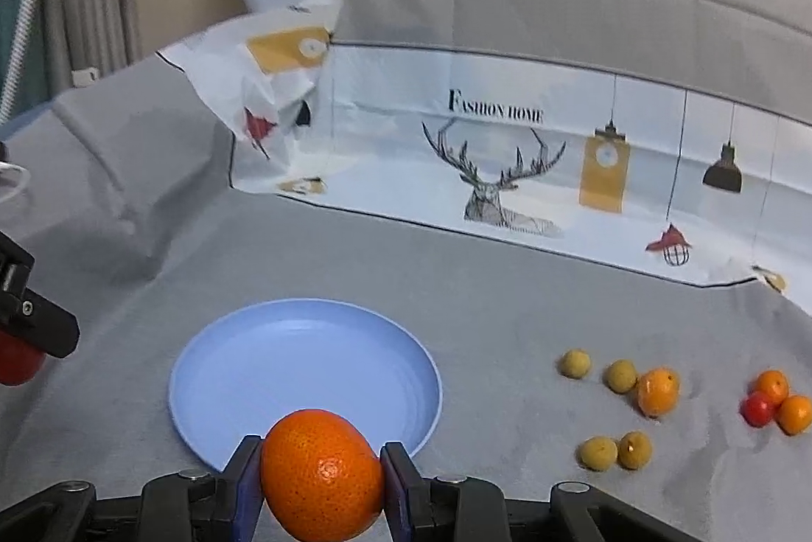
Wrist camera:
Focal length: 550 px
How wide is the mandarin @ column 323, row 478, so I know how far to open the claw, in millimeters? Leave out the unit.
27

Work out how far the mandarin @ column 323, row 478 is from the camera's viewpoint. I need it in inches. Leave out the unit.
4.5

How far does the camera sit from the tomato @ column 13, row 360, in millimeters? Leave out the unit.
191

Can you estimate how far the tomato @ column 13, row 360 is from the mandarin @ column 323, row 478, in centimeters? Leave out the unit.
14.5

